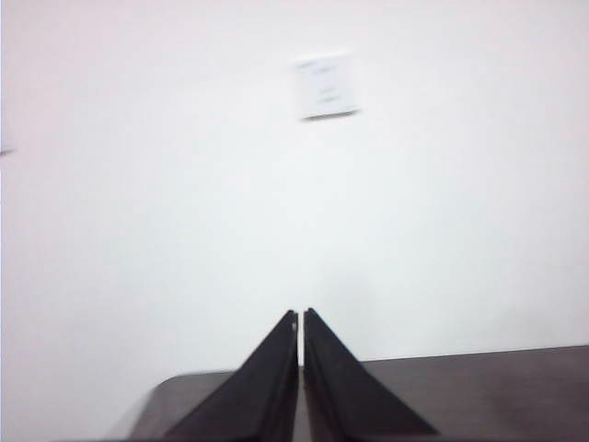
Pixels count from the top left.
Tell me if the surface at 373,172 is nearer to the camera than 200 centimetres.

yes

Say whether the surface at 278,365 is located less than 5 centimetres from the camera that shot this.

no

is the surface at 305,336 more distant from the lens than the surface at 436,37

no

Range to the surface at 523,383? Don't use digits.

seventy centimetres

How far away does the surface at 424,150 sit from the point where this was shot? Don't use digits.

seventy-six centimetres

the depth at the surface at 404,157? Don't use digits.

seventy-six centimetres

